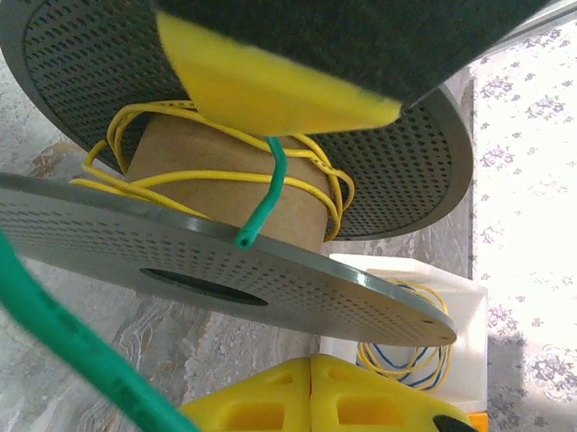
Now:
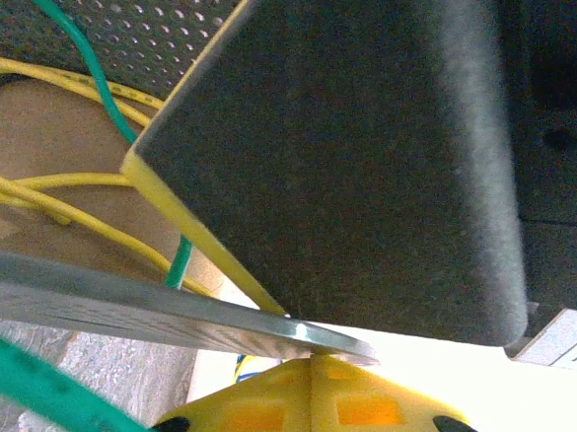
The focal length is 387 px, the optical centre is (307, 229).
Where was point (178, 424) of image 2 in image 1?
on the gripper
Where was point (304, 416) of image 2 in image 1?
on the gripper
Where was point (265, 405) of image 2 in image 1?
moved
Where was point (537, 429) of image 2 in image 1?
out of view
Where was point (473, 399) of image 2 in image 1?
out of view
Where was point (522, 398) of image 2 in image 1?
out of view
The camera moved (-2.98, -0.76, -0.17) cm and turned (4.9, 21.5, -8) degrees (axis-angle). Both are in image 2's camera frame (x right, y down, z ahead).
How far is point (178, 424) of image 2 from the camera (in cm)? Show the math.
In image 1: it moves with the camera, so can't triangulate
Depth by eye ≈ 6.2 cm
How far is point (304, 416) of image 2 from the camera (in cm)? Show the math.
In image 1: it moves with the camera, so can't triangulate
Depth by eye ≈ 6.4 cm
